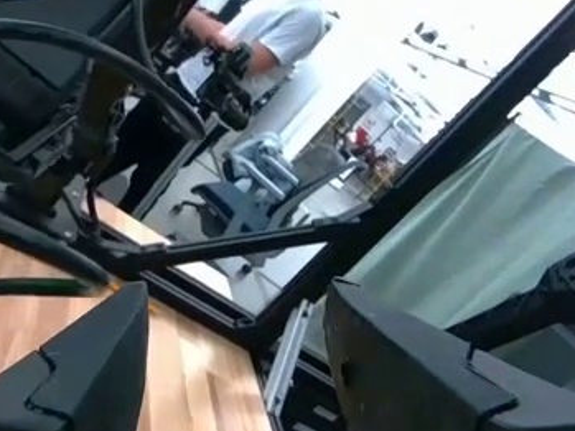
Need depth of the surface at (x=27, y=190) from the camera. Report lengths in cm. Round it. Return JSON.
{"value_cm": 56}
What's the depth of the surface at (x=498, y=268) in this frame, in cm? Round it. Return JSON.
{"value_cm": 276}
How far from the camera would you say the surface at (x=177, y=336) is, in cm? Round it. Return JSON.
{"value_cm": 64}
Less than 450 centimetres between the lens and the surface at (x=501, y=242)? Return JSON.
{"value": true}
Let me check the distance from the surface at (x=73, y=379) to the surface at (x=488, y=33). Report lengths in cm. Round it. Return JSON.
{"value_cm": 449}
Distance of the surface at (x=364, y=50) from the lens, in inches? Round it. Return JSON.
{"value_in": 169}
